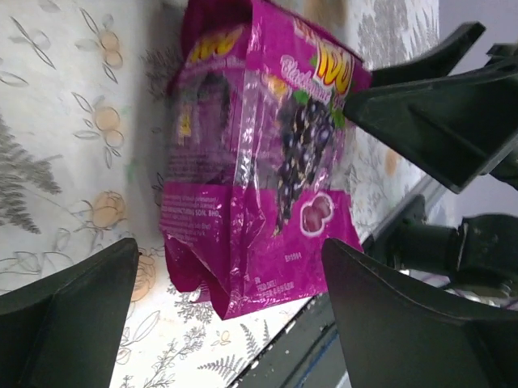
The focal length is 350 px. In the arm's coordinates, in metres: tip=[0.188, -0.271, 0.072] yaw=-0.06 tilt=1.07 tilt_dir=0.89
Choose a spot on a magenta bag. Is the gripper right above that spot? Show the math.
Magenta bag: at (252, 209)
Spot straight below the gripper: (231, 241)
Gap right in the picture ≈ 0.008 m
Gap up in the picture ≈ 0.014 m
Picture right, in the arm's axes = (cos(yaw), sin(yaw)) = (cos(-0.06), sin(-0.06)) = (0.998, -0.060)
Picture up, in the arm's axes = (-sin(yaw), cos(yaw)) = (0.060, 0.998)
Move = gap right × picture right + gap up × picture up = 0.008 × (0.998, -0.060) + 0.014 × (0.060, 0.998) = (0.009, 0.013) m
Target = tip + move = (0.188, -0.271) + (0.009, 0.013) = (0.197, -0.258) m
Length of the move = √(0.009² + 0.013²) = 0.016 m
Lined up (within 0.02 m)? 0.016 < 0.02, so yes
